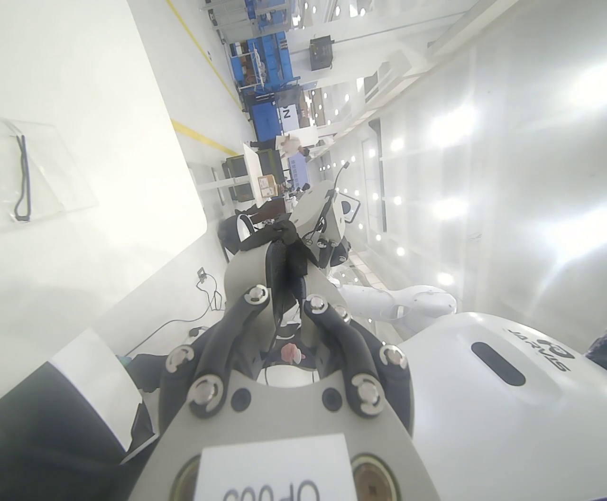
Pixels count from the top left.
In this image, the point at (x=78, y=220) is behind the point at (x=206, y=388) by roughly 223 mm.
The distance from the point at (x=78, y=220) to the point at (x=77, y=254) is 47 mm.
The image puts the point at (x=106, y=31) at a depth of 397 mm.
